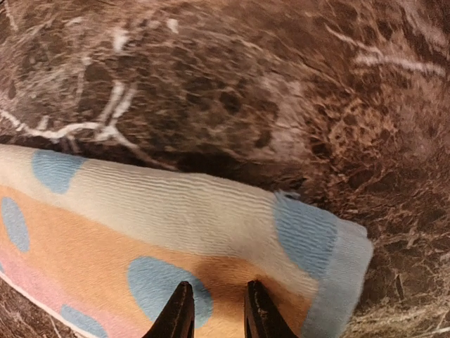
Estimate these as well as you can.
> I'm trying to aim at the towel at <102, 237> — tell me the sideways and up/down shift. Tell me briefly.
Correction is 0.060 m left and 0.007 m up.
